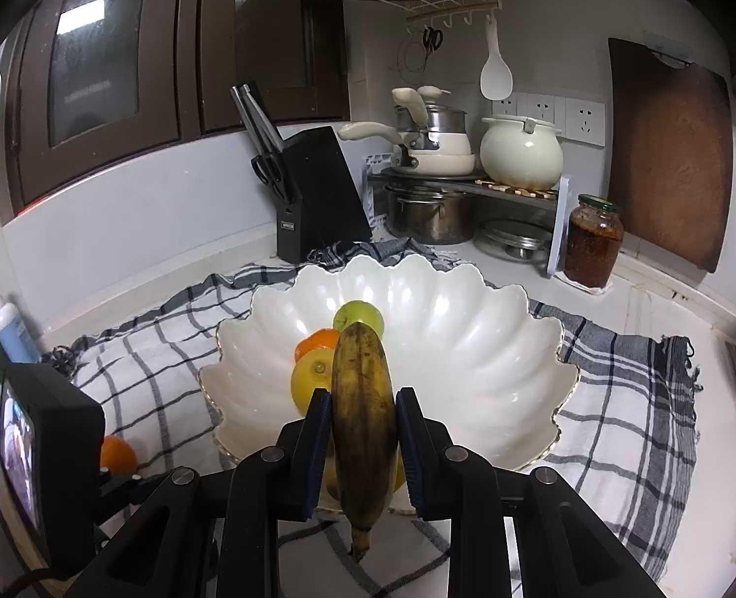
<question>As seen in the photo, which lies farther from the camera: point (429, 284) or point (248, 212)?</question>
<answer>Point (248, 212).</answer>
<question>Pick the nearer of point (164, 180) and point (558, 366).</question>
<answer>Point (558, 366).</answer>
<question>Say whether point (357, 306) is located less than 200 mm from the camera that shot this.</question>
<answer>No.</answer>
